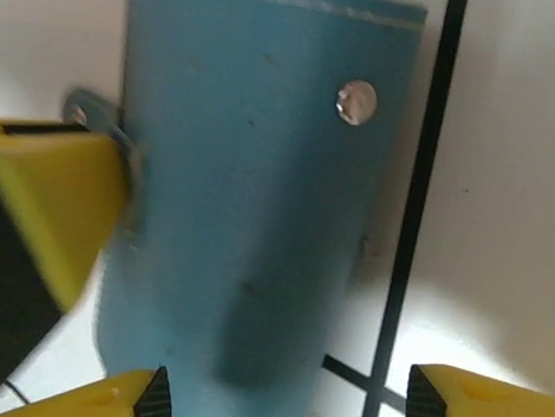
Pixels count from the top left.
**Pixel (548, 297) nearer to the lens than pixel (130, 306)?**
Yes

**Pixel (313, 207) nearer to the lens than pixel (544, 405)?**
No

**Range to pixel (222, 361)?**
Close to 108 millimeters.

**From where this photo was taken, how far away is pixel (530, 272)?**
Looks like 95 millimeters.

